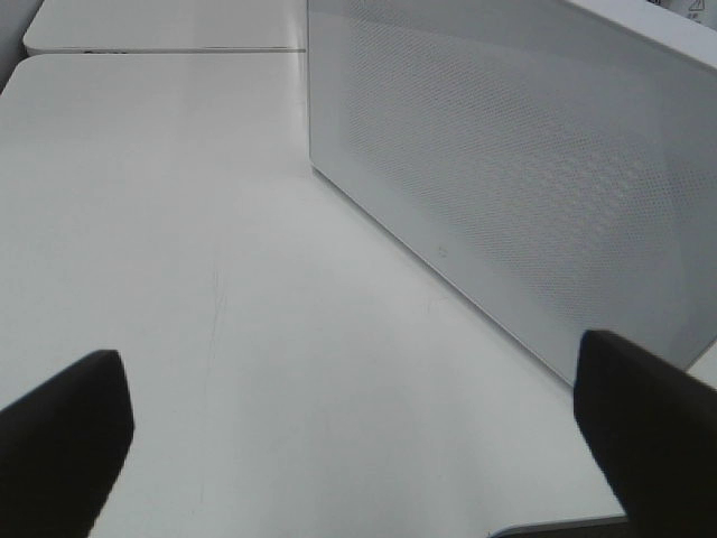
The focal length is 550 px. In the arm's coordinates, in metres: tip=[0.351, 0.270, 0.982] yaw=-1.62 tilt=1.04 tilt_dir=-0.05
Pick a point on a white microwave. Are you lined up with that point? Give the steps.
White microwave: at (529, 140)
Where the gripper would land, going straight down: below the image
Offset right in the image ≈ 0.106 m
Offset up in the image ≈ 0.203 m
Image right, in the arm's axes = (cos(yaw), sin(yaw)) = (cos(-1.62), sin(-1.62)) = (-0.049, -0.999)
Image up, in the arm's axes = (-sin(yaw), cos(yaw)) = (0.999, -0.049)
Move = offset right × image right + offset up × image up = 0.106 × (-0.049, -0.999) + 0.203 × (0.999, -0.049) = (0.198, -0.116) m
New position = tip + move = (0.351, 0.270) + (0.198, -0.116) = (0.549, 0.154) m
Length of the move = √(0.198² + (-0.116)²) = 0.229 m
Lined up (within 0.02 m)? 0.229 ≥ 0.02, so no
